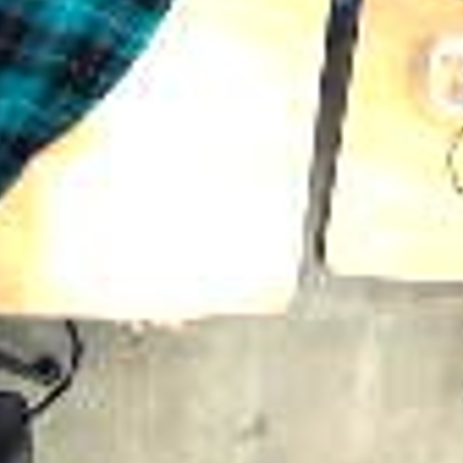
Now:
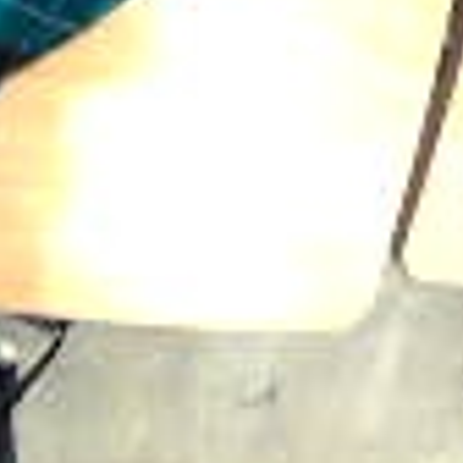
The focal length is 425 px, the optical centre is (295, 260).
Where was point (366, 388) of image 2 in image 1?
[352, 409]
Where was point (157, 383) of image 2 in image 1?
[151, 427]
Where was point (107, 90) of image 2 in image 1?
[89, 159]
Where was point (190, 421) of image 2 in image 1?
[188, 460]
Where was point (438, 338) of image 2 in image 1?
[414, 353]
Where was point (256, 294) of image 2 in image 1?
[206, 290]
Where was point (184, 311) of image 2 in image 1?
[156, 306]
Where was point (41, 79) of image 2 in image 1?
[45, 156]
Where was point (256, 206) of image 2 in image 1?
[197, 226]
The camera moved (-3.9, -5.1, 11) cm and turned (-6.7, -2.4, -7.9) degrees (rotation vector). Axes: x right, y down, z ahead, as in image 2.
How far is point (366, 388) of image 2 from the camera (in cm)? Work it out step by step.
Match in image 1: (352, 409)
Lens distortion: too large to triangulate
Depth ~ 146.6 cm
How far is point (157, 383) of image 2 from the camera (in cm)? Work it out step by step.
Match in image 1: (151, 427)
Lens distortion: too large to triangulate
Depth ~ 115.5 cm
